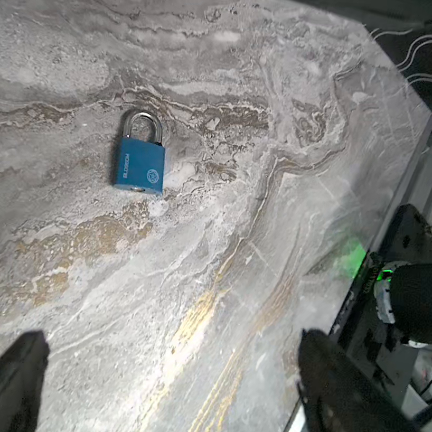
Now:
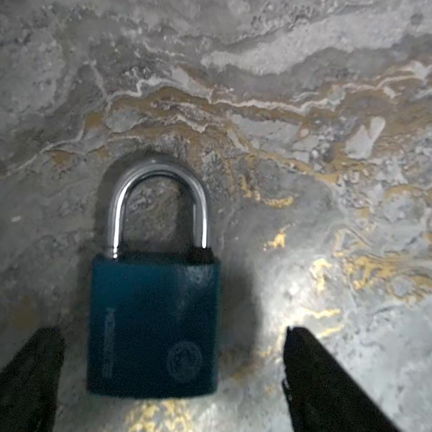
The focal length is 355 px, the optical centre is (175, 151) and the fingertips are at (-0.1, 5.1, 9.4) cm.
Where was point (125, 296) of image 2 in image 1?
[134, 149]
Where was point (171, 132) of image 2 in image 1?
[147, 106]
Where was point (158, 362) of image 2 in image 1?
[143, 174]
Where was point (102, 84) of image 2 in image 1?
[122, 83]
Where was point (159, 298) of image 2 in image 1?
[146, 151]
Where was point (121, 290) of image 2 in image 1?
[132, 147]
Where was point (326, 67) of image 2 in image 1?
[201, 97]
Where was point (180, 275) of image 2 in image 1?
[153, 146]
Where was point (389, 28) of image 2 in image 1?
[221, 90]
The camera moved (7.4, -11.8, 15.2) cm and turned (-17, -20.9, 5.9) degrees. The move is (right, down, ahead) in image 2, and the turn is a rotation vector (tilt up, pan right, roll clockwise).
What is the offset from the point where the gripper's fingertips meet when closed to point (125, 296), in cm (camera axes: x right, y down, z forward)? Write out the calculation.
Same point in image 1: (134, 149)
Lens distortion: small
With the camera's turn undone = (134, 149) rotated by (17, 20.9, -5.9) degrees = (262, 35)
Shift in y = 35 - 296 = -261 px
Pixels from centre = 35 - 151 = -116 px
Depth = (focal length * move down - pixels from centre * move ahead) / shift = (355 * (-11.8) - (-116) * 15.2) / (-261) = (-4189 - (-1763.2)) / (-261) = -2425.8 / (-261) = 9.3 cm
Right of the camera ~ -1.3 cm
Down from the camera ~ 3.6 cm
Offset = (right, down, depth) - fingertips = (-1.3, 3.6, 9.3) - (-0.1, 5.1, 9.4) = (-1.2, -1.5, -0.1) cm
Between the fingers? maybe
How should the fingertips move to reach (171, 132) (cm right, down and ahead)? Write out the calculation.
Same point in image 1: (147, 106)
Lens distortion: small
With the camera's turn undone = (147, 106) rotated by (17, 20.9, -5.9) degrees = (272, -17)
Shift in y = -17 - 132 = -149 px
Pixels from centre = -17 - 151 = -168 px
Depth = (focal length * move down - pixels from centre * move ahead) / shift = (355 * (-11.8) - (-168) * 15.2) / (-149) = (-4189 - (-2553.6)) / (-149) = -1635.4 / (-149) = 11.0 cm
Right of the camera = (x - centre x) * depth / focal length = (171 - 175) * 11.0 / 355 = -0.1 cm
Down from the camera = (y - centre y) * depth / focal length = (132 - 151) * 11.0 / 355 = -0.6 cm
Offset = (right, down, depth) - fingertips = (-0.1, -0.6, 11.0) - (-0.1, 5.1, 9.4) = (0.0, -5.7, 1.6) cm
Between the fingers? no
